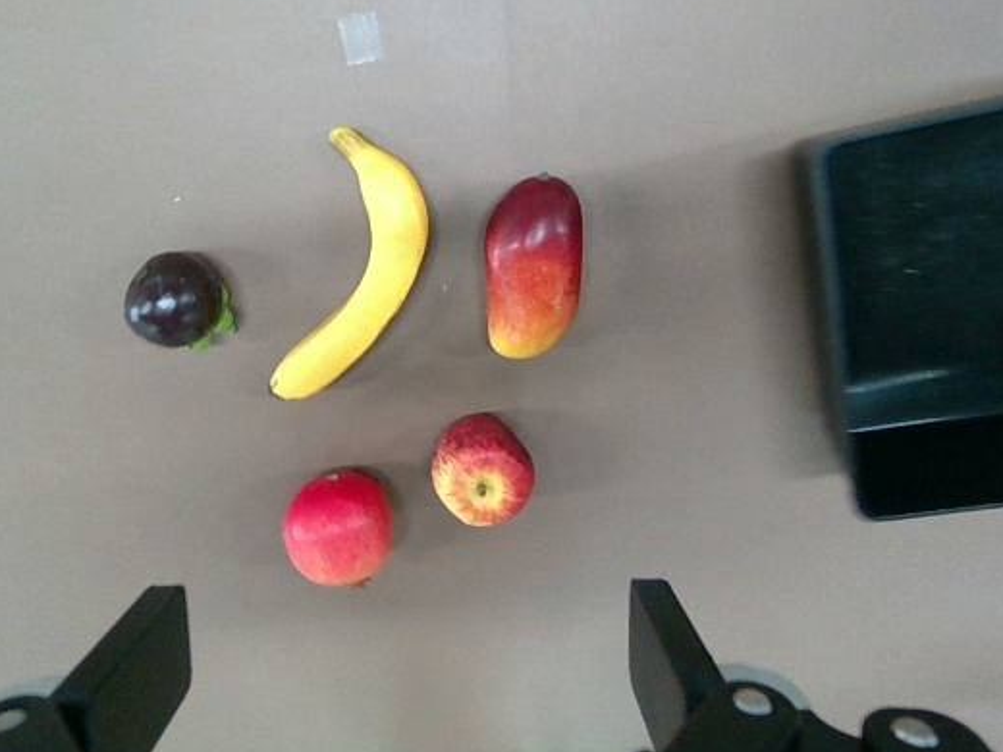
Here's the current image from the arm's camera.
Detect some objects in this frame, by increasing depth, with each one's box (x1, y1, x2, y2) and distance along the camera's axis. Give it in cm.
red apple: [484, 174, 583, 359], 45.9 cm
purple eggplant: [123, 253, 235, 351], 47.1 cm
white tape piece: [338, 12, 384, 66], 47.3 cm
yellow banana: [270, 127, 428, 399], 47.5 cm
red apple: [432, 413, 534, 526], 49.9 cm
red apple: [282, 470, 392, 586], 50.7 cm

